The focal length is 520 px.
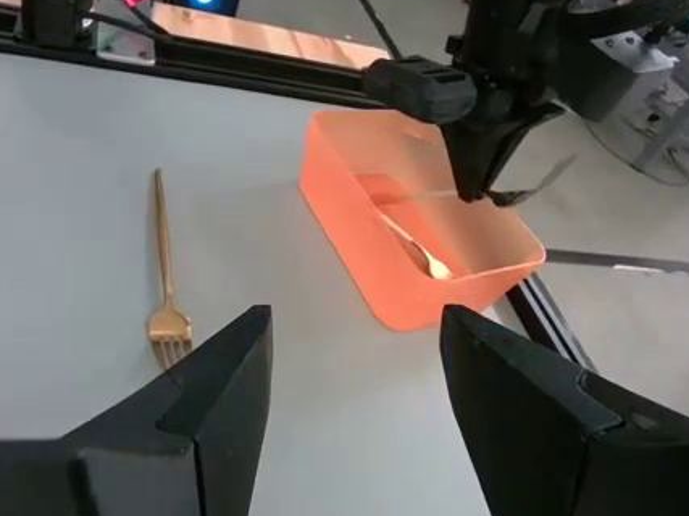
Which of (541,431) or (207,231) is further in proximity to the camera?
(207,231)

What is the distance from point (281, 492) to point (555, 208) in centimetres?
229.5

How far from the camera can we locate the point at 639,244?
2367 millimetres

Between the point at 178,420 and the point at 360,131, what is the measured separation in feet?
1.323

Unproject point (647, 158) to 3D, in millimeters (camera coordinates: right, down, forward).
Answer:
(1663, -546, 2928)

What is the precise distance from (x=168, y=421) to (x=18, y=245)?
31.2cm

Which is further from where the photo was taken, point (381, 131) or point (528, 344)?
point (381, 131)

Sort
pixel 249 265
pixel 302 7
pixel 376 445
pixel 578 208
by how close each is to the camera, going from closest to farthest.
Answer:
1. pixel 376 445
2. pixel 249 265
3. pixel 578 208
4. pixel 302 7

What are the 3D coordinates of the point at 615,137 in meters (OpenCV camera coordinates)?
(1.573, -0.700, 3.091)

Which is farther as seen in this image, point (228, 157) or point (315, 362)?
point (228, 157)

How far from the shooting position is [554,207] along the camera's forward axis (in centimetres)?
233.8

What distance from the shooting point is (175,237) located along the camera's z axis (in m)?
0.363

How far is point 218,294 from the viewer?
34.4cm

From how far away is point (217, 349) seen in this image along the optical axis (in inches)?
3.21

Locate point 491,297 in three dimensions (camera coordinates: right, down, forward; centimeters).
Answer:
(10.3, 2.8, 37.6)

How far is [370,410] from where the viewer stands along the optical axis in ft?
1.071

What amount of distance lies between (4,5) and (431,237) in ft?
1.454

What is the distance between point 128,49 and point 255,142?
147 millimetres

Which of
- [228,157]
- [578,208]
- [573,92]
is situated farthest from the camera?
[578,208]

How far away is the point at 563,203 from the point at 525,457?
251.5cm

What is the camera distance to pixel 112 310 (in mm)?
308

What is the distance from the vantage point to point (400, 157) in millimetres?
489

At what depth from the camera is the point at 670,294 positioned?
2.188 m
